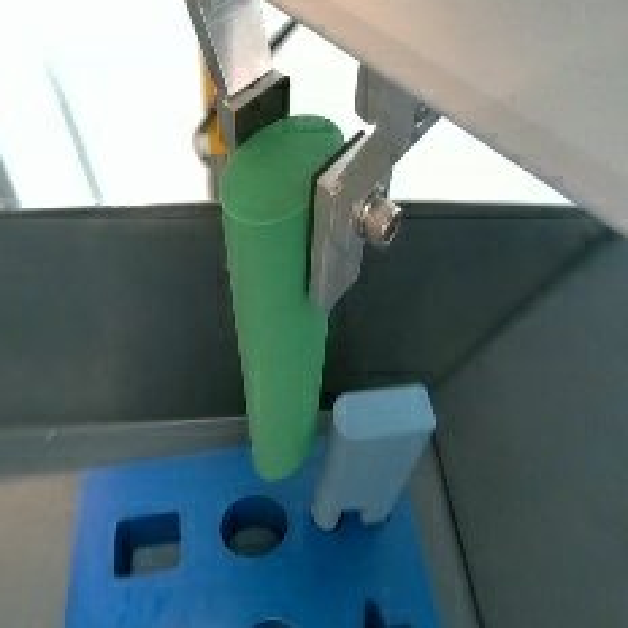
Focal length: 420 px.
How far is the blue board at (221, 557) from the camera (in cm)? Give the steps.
Physical span ≈ 22.9 cm
Endpoints: (74, 557), (420, 557)
Apparent span = 420 - 74 = 346 px
Distance from the camera = focal length × physical span / apparent span = 420 × 22.9 / 346 = 27.8 cm
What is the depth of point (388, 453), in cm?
22.4
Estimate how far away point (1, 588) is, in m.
0.31
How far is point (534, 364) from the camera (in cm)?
32.9
